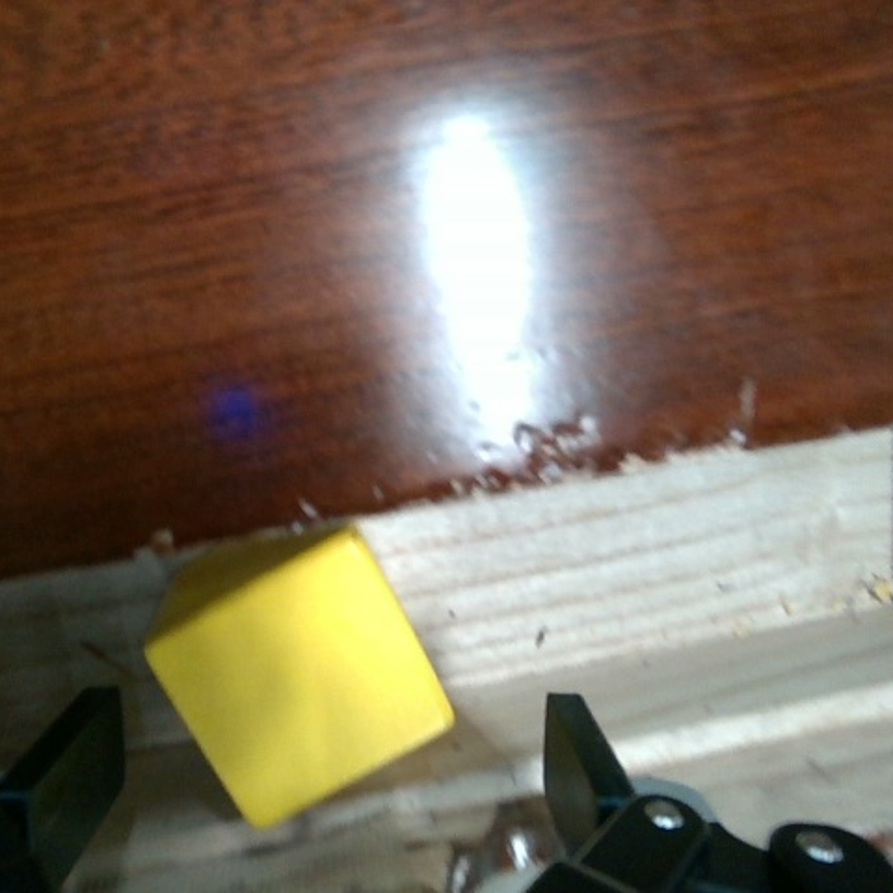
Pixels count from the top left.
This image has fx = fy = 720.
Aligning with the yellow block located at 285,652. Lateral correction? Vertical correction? Move 0.8cm to the left and 2.6cm up to align with the yellow block located at 285,652.
